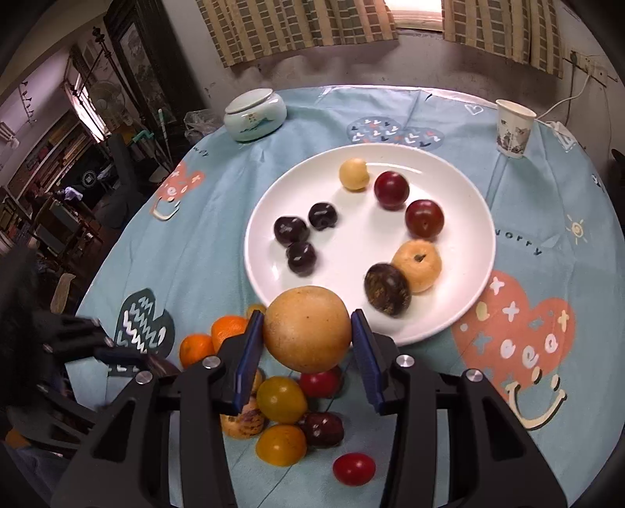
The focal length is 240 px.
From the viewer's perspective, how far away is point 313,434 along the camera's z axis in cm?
14.2

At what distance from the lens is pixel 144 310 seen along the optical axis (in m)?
0.274

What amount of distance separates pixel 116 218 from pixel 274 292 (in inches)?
79.44

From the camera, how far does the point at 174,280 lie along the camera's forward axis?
284 millimetres

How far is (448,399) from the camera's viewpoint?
6.3 centimetres

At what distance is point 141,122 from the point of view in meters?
1.397

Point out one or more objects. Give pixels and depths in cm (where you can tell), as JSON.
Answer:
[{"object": "white plate", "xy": [461, 203], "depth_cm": 21.6}, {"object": "passion fruit", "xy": [387, 289], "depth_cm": 17.0}, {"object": "oranges", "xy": [217, 338]}, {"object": "round tan pear", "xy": [307, 329], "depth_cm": 10.3}]

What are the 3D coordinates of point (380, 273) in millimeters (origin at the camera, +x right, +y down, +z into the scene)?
(54, 14, 176)

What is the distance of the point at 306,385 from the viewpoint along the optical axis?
16.2cm

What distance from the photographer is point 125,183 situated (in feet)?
5.038

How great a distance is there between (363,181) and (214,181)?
26.7 cm

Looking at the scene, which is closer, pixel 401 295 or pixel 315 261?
pixel 401 295

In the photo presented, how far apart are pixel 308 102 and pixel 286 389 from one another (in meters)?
0.571

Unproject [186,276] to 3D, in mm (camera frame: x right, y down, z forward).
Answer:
(-161, 27, 283)

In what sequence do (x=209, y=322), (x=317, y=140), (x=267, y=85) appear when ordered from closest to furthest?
(x=209, y=322) < (x=317, y=140) < (x=267, y=85)

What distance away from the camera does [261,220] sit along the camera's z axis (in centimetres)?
26.5

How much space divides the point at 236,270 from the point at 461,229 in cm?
24.9

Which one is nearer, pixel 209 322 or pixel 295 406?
pixel 295 406
